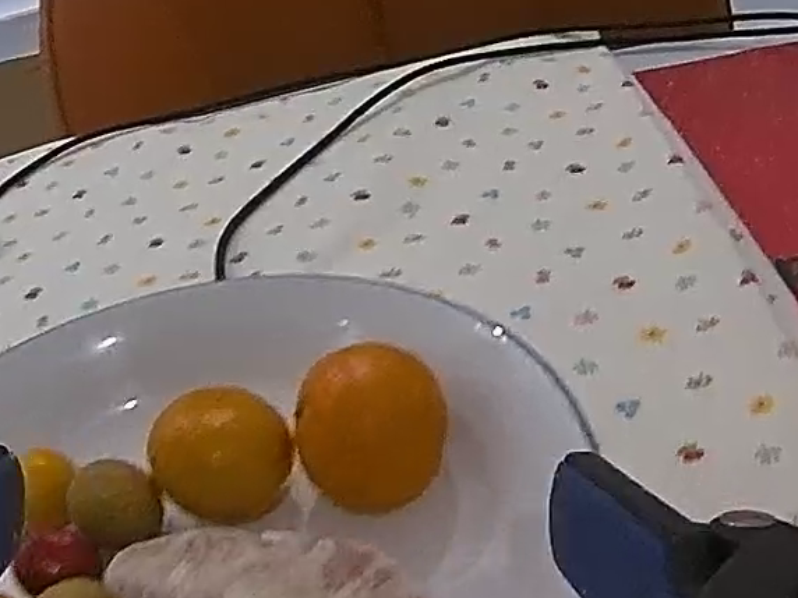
Does nudging the large orange at <371, 404> on its left side, as the camera sees it, move it farther or closer, relative to the red fruit at <53, 556>?
1) farther
2) closer
1

Interpolating halfway from the large orange at <371, 404> toward the red fruit at <53, 556>, is the new point to the right or left of where you started?
1) left
2) right
1

